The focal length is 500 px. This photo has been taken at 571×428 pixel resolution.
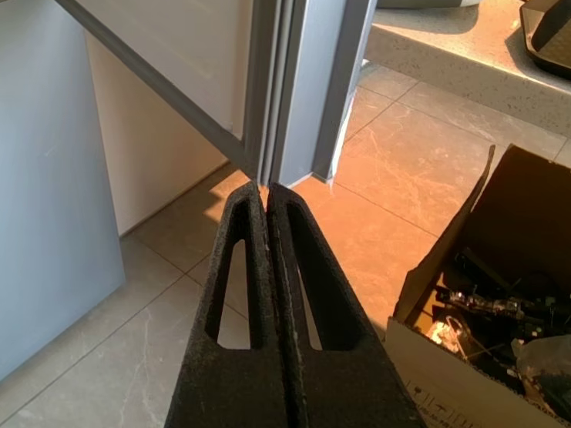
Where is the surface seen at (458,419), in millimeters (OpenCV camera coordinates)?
(304, 369, 930)

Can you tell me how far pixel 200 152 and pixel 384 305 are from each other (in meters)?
0.596

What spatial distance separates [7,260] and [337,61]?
738 millimetres

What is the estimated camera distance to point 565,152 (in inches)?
66.73

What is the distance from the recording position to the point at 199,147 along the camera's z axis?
1.270m

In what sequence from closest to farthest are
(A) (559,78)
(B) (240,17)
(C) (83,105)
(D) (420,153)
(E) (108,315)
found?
(B) (240,17) → (A) (559,78) → (C) (83,105) → (E) (108,315) → (D) (420,153)

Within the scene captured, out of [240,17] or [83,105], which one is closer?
[240,17]

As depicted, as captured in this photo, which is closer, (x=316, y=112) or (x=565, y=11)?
(x=316, y=112)

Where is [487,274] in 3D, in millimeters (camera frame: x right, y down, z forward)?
(433, 132, 1144)

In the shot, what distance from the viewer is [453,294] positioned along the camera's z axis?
1155 millimetres

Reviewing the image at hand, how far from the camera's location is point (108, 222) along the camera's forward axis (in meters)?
1.010

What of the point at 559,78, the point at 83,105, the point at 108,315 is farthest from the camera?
the point at 108,315

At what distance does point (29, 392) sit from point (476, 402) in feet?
2.833

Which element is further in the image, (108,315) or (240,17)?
(108,315)

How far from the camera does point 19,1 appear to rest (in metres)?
0.646

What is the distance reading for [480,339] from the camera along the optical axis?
1134mm

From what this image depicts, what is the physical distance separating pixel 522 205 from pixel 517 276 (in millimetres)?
179

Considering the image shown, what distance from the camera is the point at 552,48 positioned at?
0.519 meters

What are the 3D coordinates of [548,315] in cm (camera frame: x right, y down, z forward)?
(54.0, 21.1, 110.6)

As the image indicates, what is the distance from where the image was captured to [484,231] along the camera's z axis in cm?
119.2

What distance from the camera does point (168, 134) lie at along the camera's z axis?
1.137 meters

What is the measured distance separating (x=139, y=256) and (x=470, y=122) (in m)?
1.193

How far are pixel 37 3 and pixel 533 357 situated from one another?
0.959 m
